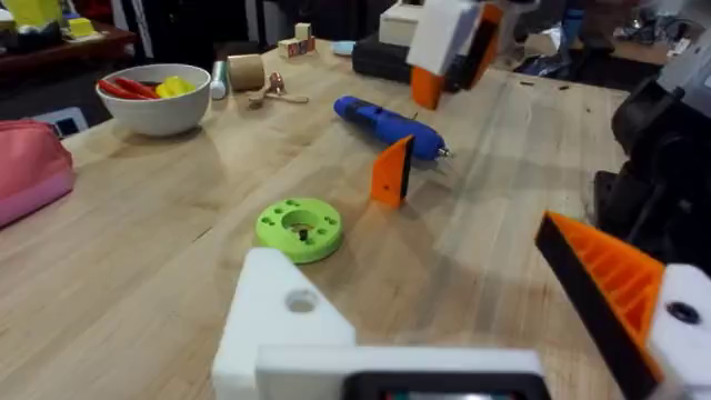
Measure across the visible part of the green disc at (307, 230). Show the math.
Physical size ≈ 8.4 cm
Edges: (257, 230), (341, 230)
Size in the image = 341 − 257 = 84 px
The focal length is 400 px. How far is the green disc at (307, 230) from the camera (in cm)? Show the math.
Depth = focal length × physical size ÷ size in the image = 400 × 8.4 ÷ 84 = 40.0 cm
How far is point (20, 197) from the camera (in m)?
0.427
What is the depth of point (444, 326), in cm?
34.3
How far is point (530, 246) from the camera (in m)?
0.430
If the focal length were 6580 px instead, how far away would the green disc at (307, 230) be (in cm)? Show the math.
Depth = focal length × physical size ÷ size in the image = 6580 × 8.4 ÷ 84 = 658.0 cm
